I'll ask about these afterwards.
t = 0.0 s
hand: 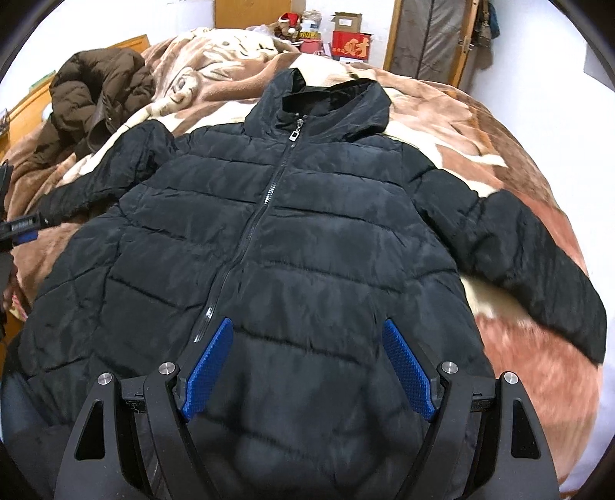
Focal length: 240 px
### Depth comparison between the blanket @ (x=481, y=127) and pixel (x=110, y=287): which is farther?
the blanket @ (x=481, y=127)

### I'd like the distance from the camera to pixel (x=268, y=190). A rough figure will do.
0.29 meters

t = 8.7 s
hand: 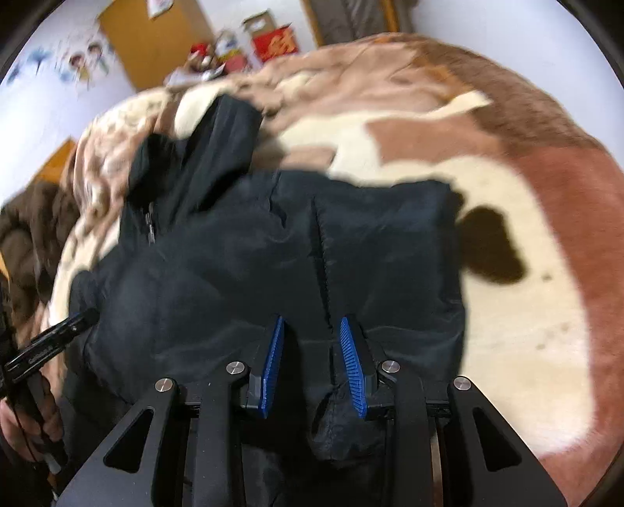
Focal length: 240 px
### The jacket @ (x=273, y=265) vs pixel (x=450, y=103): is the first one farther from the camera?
no

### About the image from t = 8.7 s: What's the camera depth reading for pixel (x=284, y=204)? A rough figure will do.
0.18 meters

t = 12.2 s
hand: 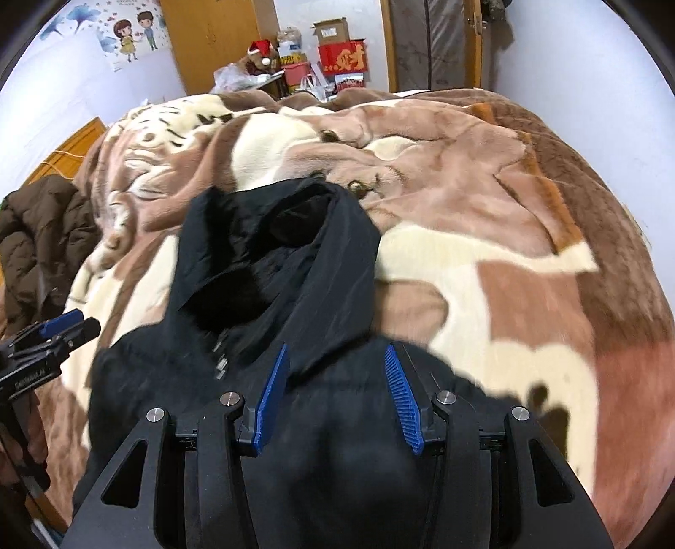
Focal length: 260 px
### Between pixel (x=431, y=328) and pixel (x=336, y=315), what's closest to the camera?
pixel (x=336, y=315)

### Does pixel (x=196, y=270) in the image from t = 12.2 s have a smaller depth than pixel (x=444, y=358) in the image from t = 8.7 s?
no

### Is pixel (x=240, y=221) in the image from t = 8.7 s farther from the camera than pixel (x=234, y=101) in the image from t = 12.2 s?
no

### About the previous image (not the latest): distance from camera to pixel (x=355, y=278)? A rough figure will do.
0.14 meters

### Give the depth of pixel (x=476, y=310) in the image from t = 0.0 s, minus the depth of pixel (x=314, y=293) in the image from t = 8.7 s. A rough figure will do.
0.09 meters

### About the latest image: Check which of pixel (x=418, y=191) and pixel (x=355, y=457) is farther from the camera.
pixel (x=418, y=191)

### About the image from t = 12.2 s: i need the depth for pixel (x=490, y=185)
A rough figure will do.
0.37 meters

